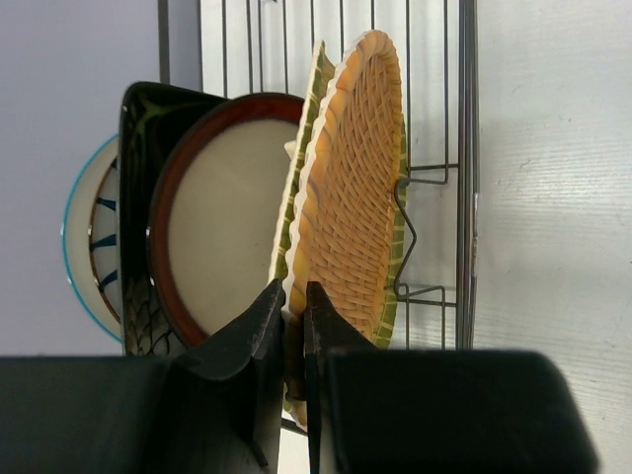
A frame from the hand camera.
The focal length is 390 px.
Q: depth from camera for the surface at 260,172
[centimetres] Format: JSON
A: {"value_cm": 26.9}
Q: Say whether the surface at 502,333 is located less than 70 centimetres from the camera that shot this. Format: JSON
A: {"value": true}
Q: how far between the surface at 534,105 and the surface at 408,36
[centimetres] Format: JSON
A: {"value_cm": 12.0}
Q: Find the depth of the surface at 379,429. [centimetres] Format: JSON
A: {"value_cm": 3.2}
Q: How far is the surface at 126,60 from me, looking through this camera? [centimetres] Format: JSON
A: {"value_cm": 42.1}
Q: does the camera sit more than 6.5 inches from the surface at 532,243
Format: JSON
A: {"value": true}
